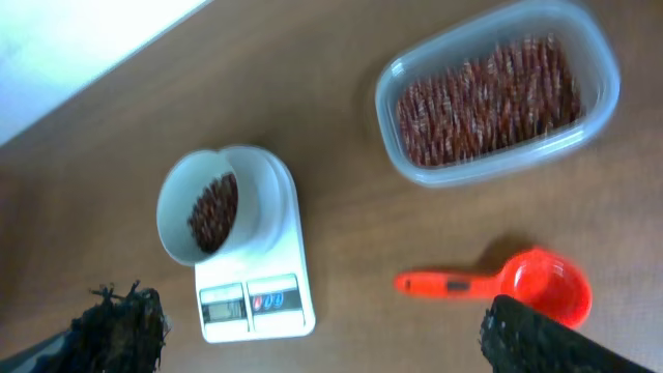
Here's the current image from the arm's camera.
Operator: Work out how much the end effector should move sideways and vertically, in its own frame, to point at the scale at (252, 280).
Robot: left 3.4 inches and down 7.2 inches
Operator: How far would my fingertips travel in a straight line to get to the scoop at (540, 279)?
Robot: 9.7 inches
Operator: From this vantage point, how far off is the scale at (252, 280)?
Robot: 14.9 inches
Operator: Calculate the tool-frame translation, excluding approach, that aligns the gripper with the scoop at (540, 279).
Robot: right 6.7 inches and down 4.3 inches
